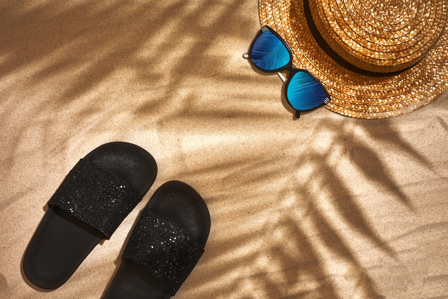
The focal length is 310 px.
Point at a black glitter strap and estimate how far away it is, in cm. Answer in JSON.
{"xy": [95, 197], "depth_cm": 45.3}
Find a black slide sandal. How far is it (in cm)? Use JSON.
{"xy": [87, 210], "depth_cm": 45.1}
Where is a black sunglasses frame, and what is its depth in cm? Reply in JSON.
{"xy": [289, 69], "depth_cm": 45.8}
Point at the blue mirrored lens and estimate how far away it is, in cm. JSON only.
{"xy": [304, 92], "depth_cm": 45.6}
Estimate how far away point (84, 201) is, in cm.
45.2
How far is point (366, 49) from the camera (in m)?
0.380
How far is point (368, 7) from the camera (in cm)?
37.4
